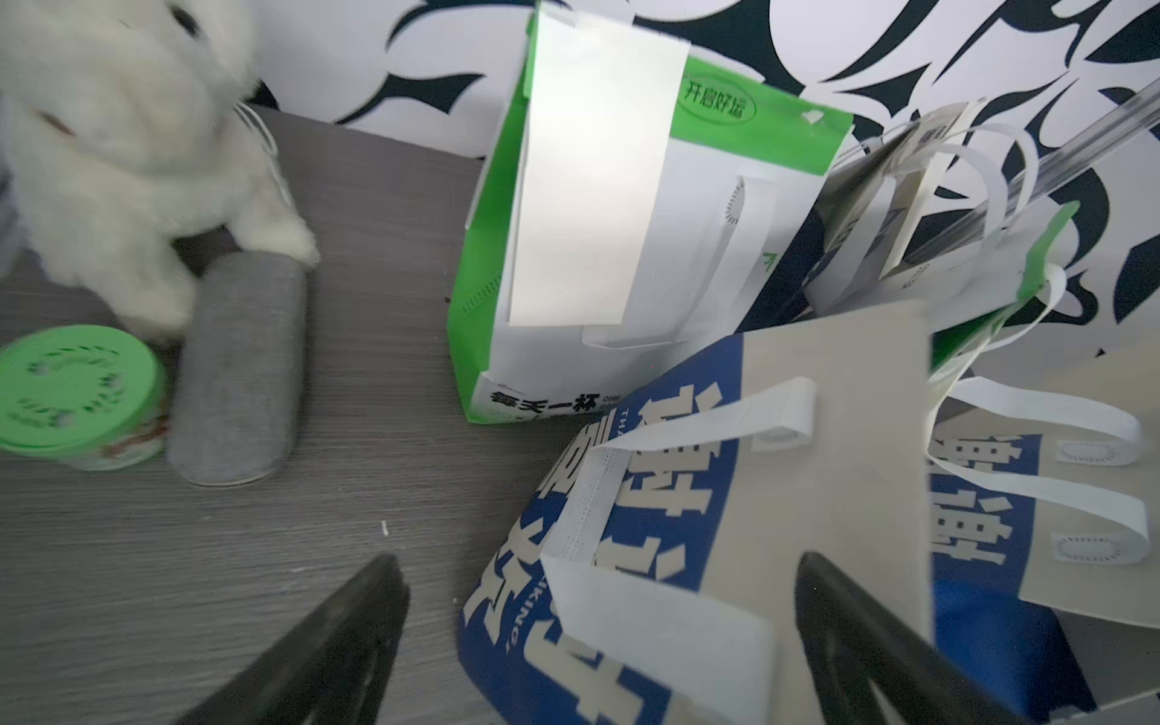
Query: the depth at the grey case located at (238,371)?
Result: 9.8 inches.
Query: how big is the grey case located at (238,371) lengthwise
Result: 6.0 inches.
Query: How far back from the lens is the green-and-white bag located at (710,263)?
Result: 9.4 inches.
